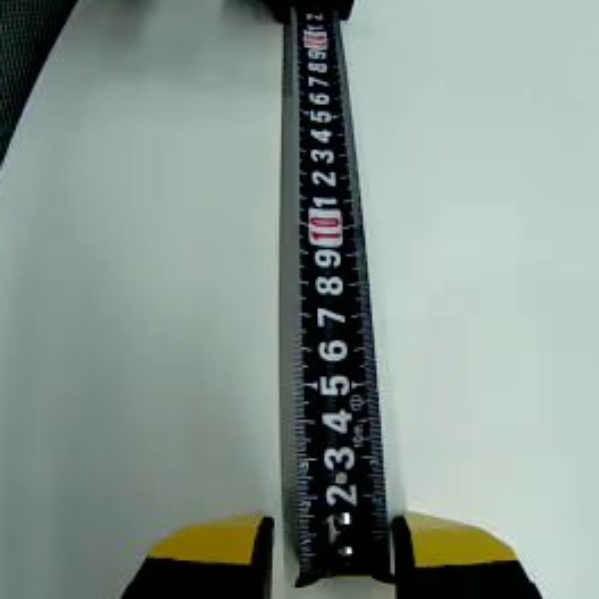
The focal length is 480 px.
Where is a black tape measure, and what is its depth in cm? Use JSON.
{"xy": [336, 461], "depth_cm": 12.2}
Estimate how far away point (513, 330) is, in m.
0.14
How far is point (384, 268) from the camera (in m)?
0.15
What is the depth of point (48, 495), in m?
0.13
